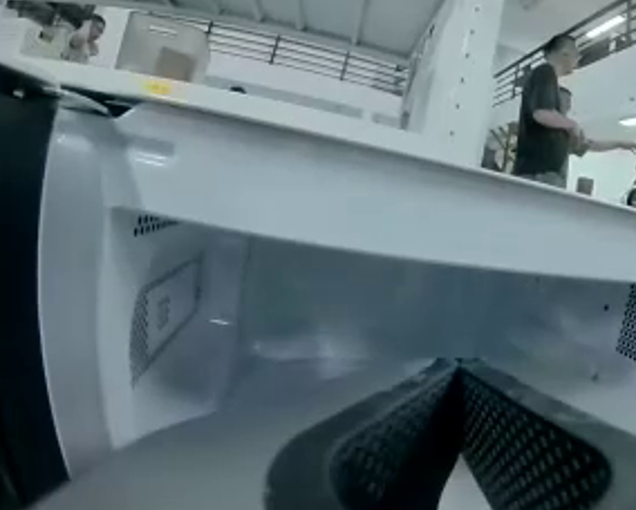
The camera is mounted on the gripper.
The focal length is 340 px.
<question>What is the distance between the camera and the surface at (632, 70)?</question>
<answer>220.7cm.</answer>
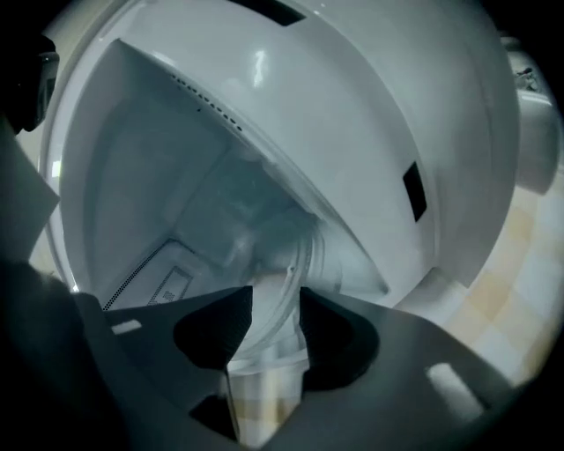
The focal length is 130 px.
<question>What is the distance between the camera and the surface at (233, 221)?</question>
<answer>30.7cm.</answer>
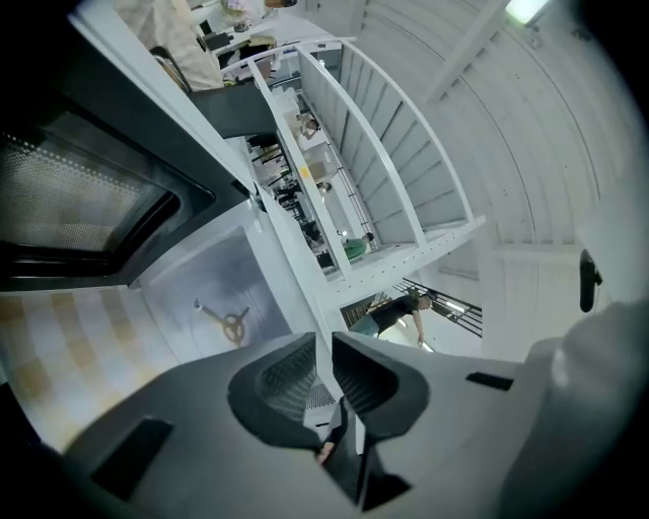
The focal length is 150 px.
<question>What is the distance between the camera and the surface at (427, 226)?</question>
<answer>112.4cm.</answer>
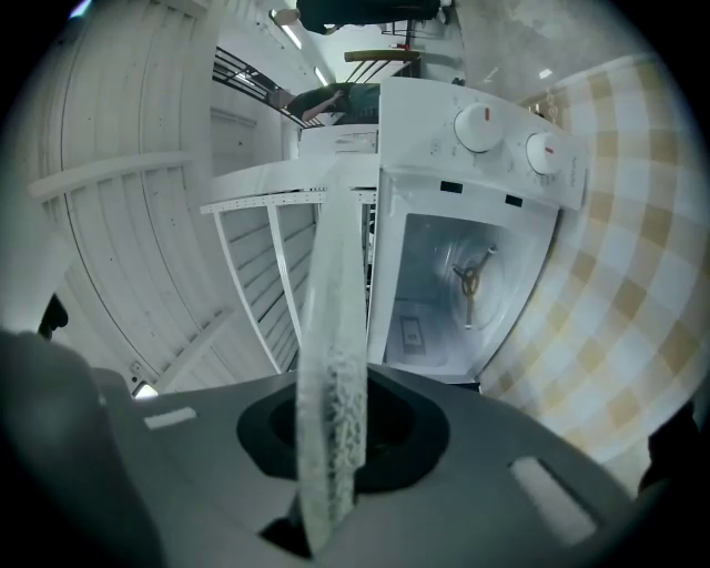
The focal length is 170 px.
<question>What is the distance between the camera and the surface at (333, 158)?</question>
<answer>93.1cm.</answer>
